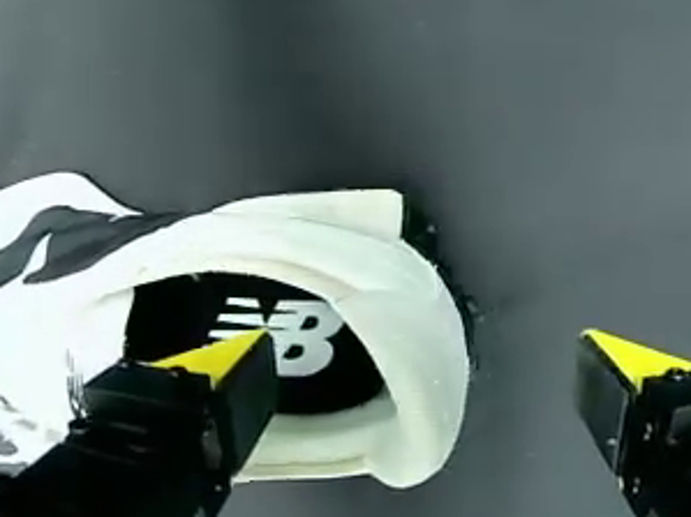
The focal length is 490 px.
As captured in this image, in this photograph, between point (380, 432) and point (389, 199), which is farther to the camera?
point (389, 199)

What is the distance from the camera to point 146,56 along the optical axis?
0.20 meters

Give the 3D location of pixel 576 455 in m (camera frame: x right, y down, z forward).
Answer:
(0.120, 0.116, 0.234)

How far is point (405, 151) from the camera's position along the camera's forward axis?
0.20 metres

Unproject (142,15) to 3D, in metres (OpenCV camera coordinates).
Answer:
(-0.101, -0.107, 0.194)

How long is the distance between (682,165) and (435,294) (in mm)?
166

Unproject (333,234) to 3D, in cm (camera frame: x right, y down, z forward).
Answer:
(-0.3, -0.7, 13.9)

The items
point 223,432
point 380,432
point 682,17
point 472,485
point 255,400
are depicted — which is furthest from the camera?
point 472,485

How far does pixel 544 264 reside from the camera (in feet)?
0.69

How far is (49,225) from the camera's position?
0.550ft

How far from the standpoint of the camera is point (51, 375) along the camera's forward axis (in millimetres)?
122

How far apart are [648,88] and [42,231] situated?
0.28m

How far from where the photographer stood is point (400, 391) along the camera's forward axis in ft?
0.38

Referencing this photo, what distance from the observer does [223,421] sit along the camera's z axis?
8.7cm

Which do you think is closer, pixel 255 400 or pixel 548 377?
pixel 255 400

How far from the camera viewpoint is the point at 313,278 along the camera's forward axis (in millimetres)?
130

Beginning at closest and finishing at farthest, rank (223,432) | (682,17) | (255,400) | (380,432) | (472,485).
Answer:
(223,432)
(255,400)
(380,432)
(682,17)
(472,485)

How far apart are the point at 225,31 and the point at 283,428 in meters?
0.16

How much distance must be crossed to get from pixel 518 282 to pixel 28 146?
0.828 feet

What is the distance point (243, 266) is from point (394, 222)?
8.7cm

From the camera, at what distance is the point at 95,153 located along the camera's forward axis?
0.21 meters

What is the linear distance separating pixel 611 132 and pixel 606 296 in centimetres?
8.1

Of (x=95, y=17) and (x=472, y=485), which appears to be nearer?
(x=95, y=17)
